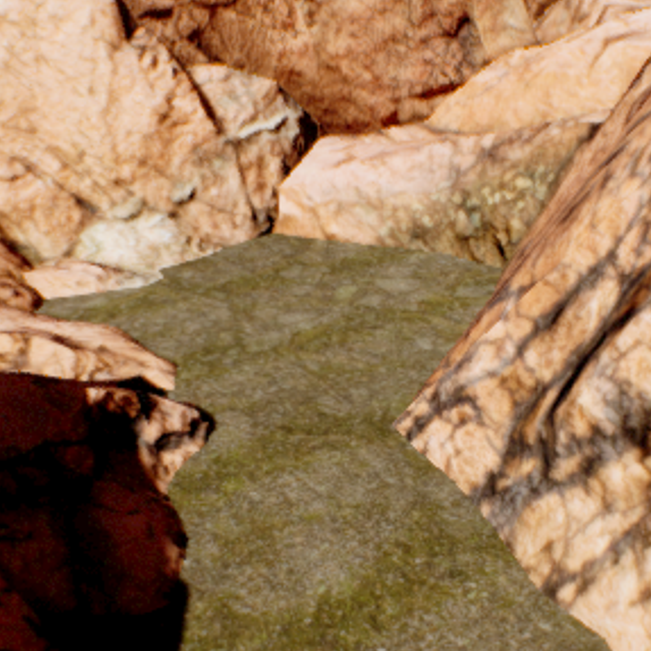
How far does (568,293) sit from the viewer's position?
9098 millimetres

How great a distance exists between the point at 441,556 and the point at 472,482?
4.60 feet

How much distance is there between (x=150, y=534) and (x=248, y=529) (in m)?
1.18

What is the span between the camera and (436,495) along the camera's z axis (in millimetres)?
9657

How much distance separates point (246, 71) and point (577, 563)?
650 inches

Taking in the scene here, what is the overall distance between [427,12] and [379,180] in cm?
502

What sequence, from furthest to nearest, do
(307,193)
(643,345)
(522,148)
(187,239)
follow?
1. (307,193)
2. (187,239)
3. (522,148)
4. (643,345)

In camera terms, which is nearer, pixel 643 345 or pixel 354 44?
pixel 643 345

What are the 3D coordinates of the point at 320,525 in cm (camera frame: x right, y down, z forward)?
(-4, 258, 909)

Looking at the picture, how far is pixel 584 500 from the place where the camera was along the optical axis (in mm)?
7969

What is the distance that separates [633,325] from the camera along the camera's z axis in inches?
293

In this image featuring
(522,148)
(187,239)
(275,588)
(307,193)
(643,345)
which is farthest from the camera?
(307,193)

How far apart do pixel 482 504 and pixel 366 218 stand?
34.7 feet

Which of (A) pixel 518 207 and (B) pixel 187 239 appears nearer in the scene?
(A) pixel 518 207

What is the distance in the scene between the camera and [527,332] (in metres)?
9.49

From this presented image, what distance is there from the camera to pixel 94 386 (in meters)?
10.2

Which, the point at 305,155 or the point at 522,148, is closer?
the point at 522,148

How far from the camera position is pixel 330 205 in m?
19.1

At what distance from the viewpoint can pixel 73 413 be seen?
31.4ft

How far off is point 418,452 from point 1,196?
11.6m

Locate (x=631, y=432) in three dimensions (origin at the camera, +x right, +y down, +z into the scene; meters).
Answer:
(3.23, 1.13, 7.30)

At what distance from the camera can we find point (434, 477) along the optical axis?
10041mm

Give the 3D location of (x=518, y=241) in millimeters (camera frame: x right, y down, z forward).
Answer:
(4429, -1838, 16546)
